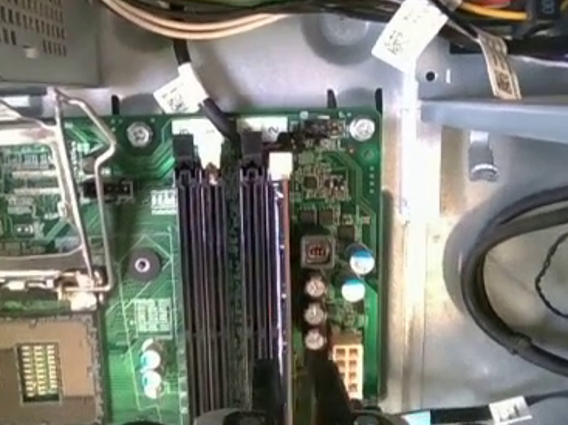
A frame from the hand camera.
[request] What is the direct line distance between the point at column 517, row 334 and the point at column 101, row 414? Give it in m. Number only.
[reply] 0.151
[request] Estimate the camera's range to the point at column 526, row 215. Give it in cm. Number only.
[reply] 21.8
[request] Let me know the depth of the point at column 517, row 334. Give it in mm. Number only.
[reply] 226
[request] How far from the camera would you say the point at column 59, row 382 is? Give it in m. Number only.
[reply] 0.207
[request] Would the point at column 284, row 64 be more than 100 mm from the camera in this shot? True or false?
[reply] True.
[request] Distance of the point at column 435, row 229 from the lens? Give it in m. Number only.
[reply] 0.223
